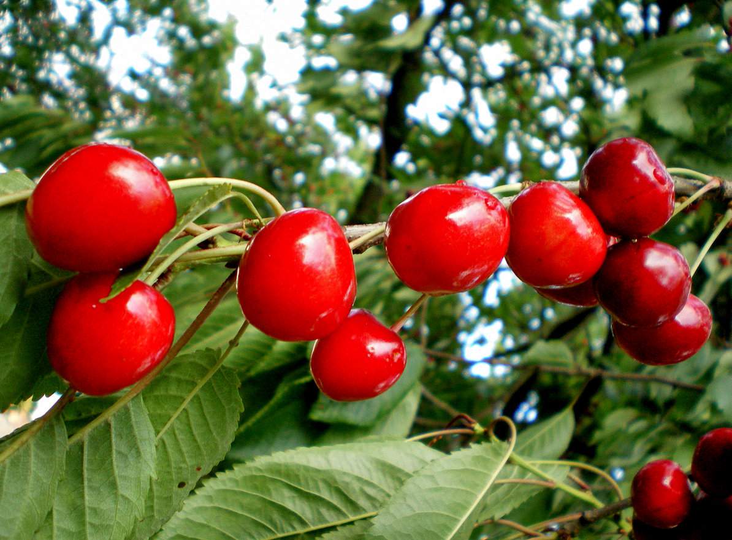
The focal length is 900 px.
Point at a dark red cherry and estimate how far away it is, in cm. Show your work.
Pixel: (99, 209)
Edges: (27, 228), (169, 189)
Size in pixels = √((169 − 27)² + (228 − 189)²) = 147 px
Physical size ≈ 2.2 cm
Depth = focal length × physical size ÷ size in pixels = 900 × 2.2 ÷ 147 = 13.5 cm
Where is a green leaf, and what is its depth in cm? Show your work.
Pixel: (298, 491)
Edges: (156, 538), (441, 454)
Size in pixels = √((441 − 156)² + (538 − 454)²) = 297 px
Physical size ≈ 6.4 cm
Depth = focal length × physical size ÷ size in pixels = 900 × 6.4 ÷ 297 = 19.4 cm
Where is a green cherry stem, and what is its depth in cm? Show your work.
Pixel: (235, 184)
Edges: (170, 180), (286, 211)
Size in pixels = √((286 − 170)² + (211 − 180)²) = 120 px
Physical size ≈ 2.0 cm
Depth = focal length × physical size ÷ size in pixels = 900 × 2.0 ÷ 120 = 15.0 cm
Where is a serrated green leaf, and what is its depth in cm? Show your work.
Pixel: (170, 236)
Edges: (102, 301), (229, 184)
Size in pixels = √((229 − 102)² + (301 − 184)²) = 173 px
Physical size ≈ 2.6 cm
Depth = focal length × physical size ÷ size in pixels = 900 × 2.6 ÷ 173 = 13.5 cm
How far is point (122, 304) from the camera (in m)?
0.14
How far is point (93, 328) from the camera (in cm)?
13.6
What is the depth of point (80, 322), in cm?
13.6
